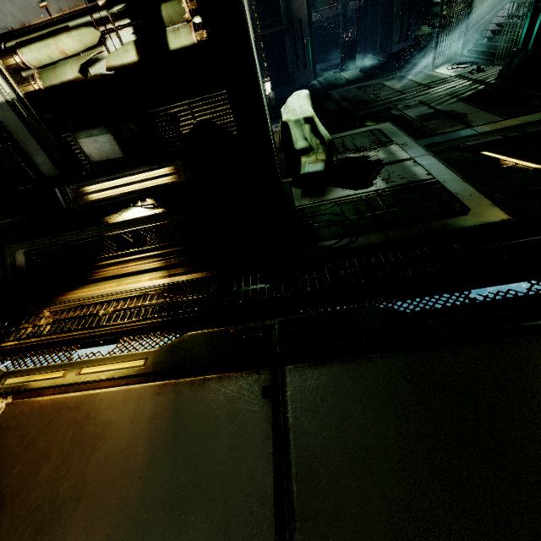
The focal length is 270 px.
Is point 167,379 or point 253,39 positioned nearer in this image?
point 167,379

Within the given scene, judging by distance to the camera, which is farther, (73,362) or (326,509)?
(73,362)

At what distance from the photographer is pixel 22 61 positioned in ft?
12.5

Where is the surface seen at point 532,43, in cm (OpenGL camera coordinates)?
(662, 575, -685)

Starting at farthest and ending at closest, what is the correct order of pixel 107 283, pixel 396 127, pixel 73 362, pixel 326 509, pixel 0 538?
pixel 396 127 > pixel 107 283 > pixel 73 362 > pixel 0 538 > pixel 326 509

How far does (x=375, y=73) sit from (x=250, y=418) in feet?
46.4

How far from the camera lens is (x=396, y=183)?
3490 mm

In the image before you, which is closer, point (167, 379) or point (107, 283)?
point (167, 379)

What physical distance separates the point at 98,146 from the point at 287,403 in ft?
13.2

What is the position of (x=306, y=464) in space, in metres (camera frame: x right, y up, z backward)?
(0.20, -1.10, -1.54)

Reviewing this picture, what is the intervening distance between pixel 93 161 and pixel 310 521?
468cm

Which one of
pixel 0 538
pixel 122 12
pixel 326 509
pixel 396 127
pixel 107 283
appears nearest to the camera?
pixel 326 509

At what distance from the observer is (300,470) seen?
1.52m

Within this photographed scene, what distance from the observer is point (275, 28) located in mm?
12016

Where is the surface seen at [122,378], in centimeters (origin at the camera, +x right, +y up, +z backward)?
(-121, -88, -220)

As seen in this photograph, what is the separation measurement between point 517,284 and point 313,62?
1359 cm

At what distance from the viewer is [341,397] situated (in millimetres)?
1753

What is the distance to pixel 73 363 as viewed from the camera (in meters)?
2.40

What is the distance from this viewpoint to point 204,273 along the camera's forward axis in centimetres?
301

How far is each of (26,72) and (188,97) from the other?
2427 millimetres

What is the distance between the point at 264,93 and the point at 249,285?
347cm

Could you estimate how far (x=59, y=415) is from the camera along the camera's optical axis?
6.91 feet

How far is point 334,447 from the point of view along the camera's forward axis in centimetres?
156
